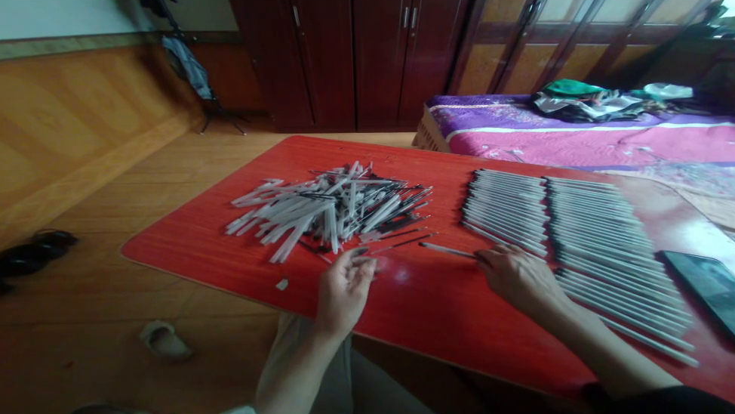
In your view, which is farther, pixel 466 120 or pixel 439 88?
pixel 439 88

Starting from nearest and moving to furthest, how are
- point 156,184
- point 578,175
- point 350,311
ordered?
point 350,311 < point 578,175 < point 156,184

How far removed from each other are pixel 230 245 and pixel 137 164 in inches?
81.09

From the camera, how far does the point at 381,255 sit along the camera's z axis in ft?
1.32

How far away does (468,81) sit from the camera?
161.3cm

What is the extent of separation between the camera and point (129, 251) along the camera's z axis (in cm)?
42.5

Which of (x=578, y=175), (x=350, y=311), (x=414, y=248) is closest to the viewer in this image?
(x=350, y=311)

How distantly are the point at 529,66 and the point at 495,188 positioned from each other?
1.87 m

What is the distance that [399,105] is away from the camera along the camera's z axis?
180.9cm

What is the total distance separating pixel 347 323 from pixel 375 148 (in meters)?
0.53

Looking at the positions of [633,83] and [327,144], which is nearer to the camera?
[327,144]

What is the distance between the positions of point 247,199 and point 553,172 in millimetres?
712

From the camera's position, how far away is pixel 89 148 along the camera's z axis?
1502 mm

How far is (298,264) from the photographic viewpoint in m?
0.39

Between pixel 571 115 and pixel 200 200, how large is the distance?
1.70m

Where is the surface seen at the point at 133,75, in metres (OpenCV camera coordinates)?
(-1.664, -1.235, 1.515)

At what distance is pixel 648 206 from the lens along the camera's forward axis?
0.46m

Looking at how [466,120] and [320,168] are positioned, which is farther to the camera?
[466,120]

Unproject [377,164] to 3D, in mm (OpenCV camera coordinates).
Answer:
(26, -144, 586)

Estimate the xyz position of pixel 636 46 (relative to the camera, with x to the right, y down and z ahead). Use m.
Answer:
(1.724, -1.348, 1.274)

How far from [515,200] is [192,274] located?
59.2 cm

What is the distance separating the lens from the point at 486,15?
3.925 feet

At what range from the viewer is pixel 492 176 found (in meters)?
0.54
